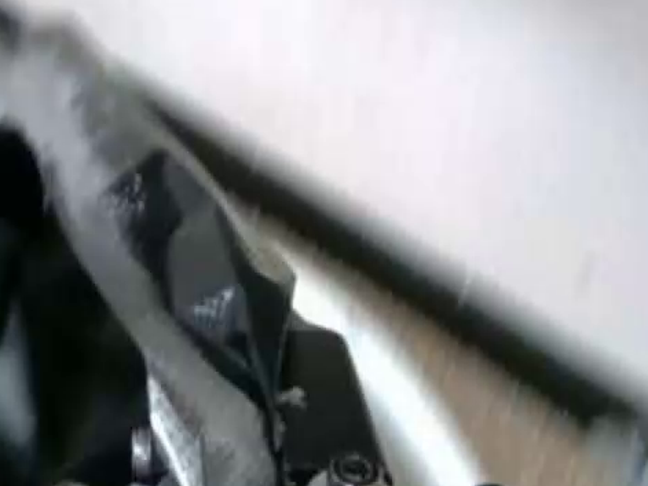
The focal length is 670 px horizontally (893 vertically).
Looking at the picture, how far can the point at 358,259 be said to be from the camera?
631mm

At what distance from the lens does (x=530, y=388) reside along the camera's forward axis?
60.2 centimetres

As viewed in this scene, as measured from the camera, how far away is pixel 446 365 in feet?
1.962

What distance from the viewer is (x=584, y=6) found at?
0.448m
